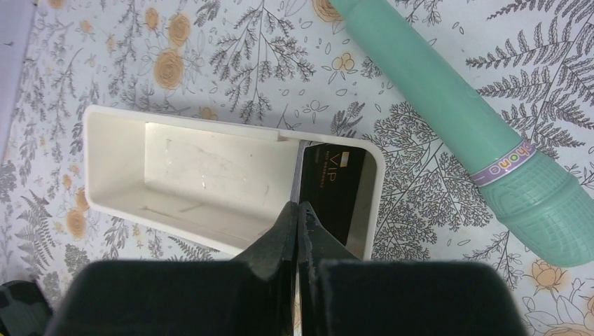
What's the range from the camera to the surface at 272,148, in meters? Around 0.27 m
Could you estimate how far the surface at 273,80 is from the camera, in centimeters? Around 26 cm
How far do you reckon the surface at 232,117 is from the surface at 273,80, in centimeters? Around 5 cm
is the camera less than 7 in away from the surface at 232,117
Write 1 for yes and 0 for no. 0
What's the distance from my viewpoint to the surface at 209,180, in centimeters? Around 30 cm
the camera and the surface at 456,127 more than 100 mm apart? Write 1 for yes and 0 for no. 1
